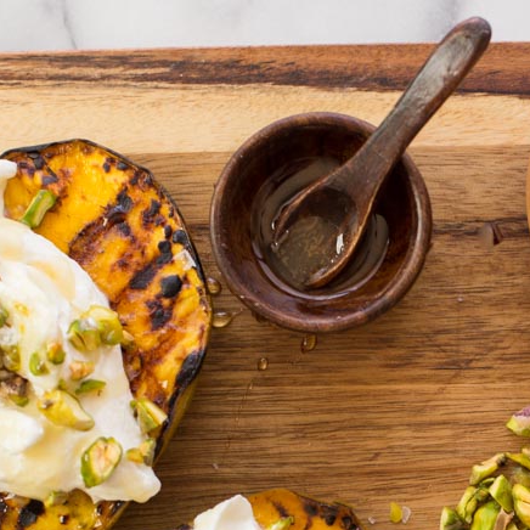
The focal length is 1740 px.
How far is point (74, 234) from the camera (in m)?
0.462
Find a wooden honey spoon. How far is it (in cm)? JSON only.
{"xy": [359, 178], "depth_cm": 46.9}
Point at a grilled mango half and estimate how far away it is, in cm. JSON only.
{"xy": [153, 356], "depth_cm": 46.0}
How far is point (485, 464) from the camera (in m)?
0.499
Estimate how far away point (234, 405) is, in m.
0.500
